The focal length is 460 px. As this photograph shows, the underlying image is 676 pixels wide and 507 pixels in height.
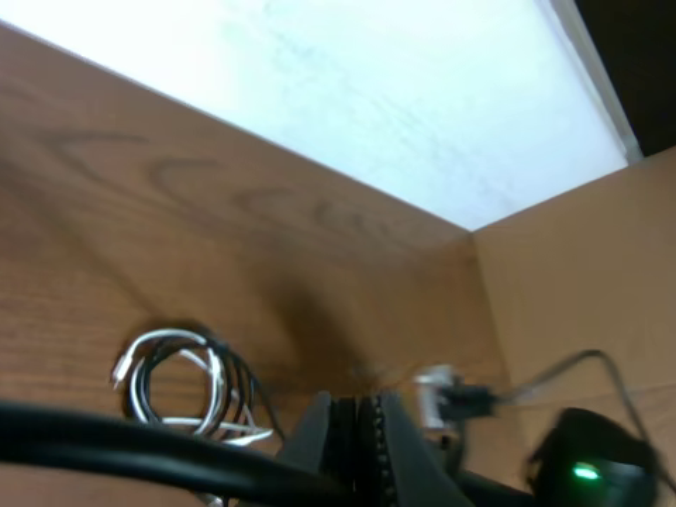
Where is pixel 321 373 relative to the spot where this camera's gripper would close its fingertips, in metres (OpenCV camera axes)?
(-0.022, 0.111, 0.455)

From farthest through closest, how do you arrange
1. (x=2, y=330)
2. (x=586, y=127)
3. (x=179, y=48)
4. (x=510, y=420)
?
(x=510, y=420), (x=586, y=127), (x=179, y=48), (x=2, y=330)

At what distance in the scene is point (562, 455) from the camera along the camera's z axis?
27.8 cm

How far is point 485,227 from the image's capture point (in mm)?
1064

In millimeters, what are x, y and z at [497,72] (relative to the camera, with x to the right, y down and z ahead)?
(201, -228, 566)

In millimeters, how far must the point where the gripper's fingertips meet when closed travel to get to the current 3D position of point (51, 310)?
339

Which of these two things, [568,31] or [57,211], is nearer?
[57,211]

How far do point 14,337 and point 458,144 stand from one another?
0.607 metres

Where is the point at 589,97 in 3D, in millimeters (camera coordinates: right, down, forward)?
(366, -226, 647)

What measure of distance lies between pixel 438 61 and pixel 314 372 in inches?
15.49

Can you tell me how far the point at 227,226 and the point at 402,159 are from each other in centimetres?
33.0

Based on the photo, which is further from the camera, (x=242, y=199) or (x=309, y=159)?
(x=309, y=159)

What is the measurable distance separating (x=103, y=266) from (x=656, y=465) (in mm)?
426

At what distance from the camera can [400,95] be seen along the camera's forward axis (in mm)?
577

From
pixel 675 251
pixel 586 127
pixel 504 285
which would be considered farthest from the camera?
pixel 504 285

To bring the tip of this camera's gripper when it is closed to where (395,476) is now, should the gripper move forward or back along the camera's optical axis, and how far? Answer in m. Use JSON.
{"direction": "back", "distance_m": 0.035}

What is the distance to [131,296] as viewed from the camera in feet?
1.328

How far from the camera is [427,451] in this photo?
6.8cm

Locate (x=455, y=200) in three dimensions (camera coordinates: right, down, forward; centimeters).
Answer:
(23.6, -10.6, 90.7)

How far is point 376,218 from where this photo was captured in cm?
77.2

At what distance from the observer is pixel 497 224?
1.045 meters

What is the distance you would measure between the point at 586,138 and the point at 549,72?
234 millimetres

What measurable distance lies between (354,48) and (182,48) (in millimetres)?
176

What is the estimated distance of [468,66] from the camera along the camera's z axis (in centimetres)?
55.0

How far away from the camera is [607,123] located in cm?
72.2

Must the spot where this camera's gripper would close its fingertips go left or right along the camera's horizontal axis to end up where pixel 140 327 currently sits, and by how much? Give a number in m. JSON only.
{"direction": "left", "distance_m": 0.173}

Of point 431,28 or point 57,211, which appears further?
point 431,28
